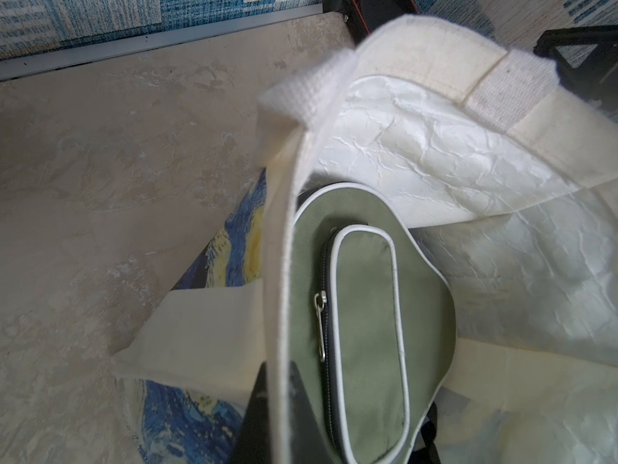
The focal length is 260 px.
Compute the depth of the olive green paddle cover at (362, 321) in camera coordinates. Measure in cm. That's 21 centimeters.
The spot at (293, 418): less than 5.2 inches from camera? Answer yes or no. yes
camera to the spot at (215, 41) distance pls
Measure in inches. It's 14 inches away.
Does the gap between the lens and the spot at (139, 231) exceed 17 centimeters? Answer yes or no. yes
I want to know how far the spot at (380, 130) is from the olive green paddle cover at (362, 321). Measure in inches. It's about 5 inches.
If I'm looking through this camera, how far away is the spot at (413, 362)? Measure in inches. Roughly 10 inches from the viewpoint.
